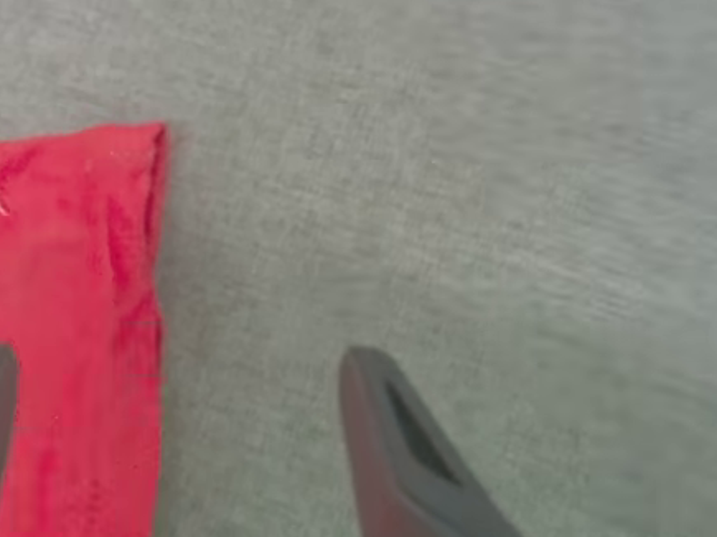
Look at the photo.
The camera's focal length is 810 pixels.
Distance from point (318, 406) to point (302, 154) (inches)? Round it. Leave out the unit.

2

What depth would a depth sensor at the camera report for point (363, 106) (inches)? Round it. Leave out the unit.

7

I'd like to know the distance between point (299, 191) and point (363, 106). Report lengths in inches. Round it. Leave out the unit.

1

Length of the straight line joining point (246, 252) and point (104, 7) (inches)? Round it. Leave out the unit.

3

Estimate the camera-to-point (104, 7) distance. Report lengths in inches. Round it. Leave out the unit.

7

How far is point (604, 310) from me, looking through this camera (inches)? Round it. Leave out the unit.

7

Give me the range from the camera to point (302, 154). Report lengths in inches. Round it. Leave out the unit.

7

